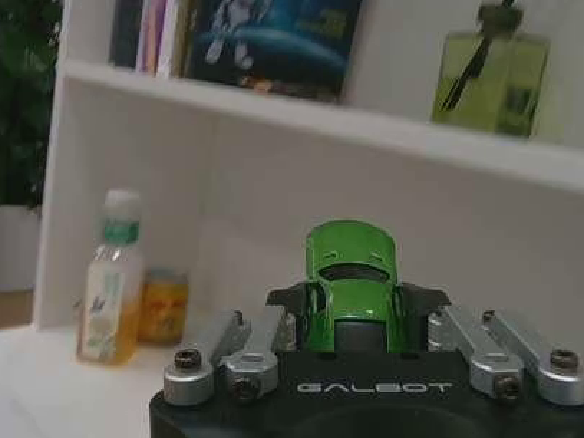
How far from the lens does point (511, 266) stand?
55.5 centimetres

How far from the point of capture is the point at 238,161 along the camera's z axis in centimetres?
83.0

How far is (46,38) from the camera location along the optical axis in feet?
6.34

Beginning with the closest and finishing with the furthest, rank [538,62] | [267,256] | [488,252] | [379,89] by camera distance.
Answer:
[538,62] < [488,252] < [379,89] < [267,256]

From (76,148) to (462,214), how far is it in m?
0.48

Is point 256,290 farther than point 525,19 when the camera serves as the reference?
Yes

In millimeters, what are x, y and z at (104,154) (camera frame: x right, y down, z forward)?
(-244, -85, 744)

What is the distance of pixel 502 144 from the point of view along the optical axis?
0.31 m

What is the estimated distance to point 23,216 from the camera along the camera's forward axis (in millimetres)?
2176

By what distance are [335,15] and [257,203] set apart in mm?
293

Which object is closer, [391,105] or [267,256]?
[391,105]

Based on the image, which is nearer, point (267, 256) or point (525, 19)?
point (525, 19)

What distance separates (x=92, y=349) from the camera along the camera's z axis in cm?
68.3

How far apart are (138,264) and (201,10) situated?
1.000 ft

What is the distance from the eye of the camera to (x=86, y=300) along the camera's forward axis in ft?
2.21

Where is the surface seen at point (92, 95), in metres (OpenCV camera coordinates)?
(-0.250, -0.155, 0.710)

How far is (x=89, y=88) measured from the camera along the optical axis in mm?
705

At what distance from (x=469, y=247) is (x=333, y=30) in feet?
0.95

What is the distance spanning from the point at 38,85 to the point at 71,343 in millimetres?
1510

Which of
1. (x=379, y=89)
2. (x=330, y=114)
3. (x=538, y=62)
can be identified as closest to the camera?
(x=330, y=114)

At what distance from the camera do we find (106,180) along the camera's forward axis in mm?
759

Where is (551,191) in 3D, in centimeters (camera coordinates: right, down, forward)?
(24.6, -2.5, 51.7)

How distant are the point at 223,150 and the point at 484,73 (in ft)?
1.49
